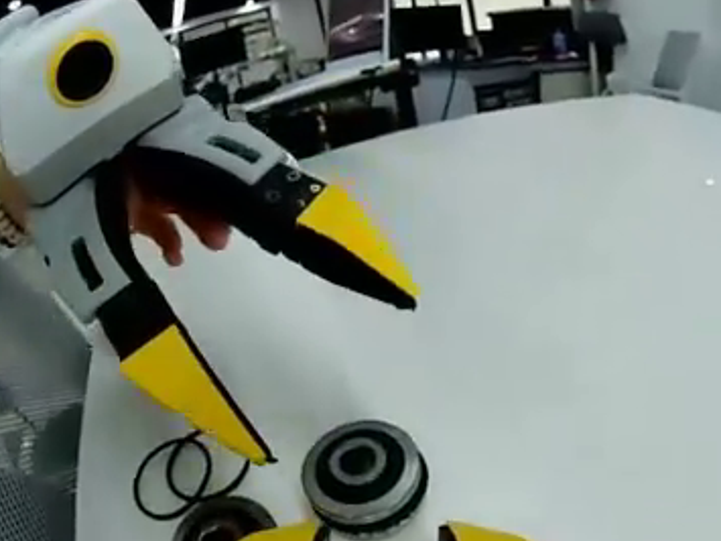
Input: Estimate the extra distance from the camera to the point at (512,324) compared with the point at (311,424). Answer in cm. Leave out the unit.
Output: 2.8
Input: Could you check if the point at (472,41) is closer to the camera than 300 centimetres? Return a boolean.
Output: True
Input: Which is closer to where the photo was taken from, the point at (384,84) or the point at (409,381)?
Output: point at (409,381)
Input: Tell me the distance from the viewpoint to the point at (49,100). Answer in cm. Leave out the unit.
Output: 10.5
